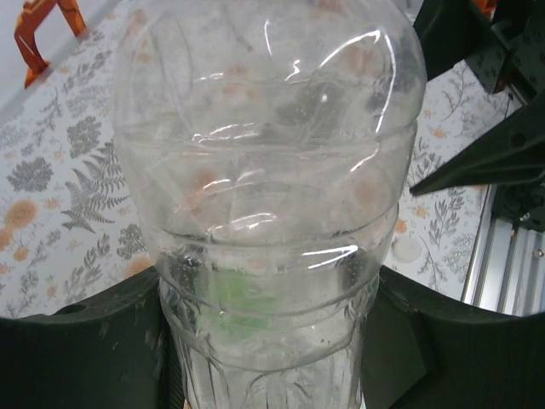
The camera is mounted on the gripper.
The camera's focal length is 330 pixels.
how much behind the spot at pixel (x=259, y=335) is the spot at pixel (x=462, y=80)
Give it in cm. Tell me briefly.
Approximately 47.9 cm.

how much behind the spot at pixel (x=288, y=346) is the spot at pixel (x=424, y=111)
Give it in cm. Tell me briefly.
Approximately 45.1 cm.

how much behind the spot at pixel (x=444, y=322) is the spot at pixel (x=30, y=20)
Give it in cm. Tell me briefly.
Approximately 47.3 cm.

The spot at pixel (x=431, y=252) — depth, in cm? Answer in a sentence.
I'd estimate 43.8 cm.

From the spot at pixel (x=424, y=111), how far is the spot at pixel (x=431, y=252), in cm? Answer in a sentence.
My estimate is 23.1 cm.

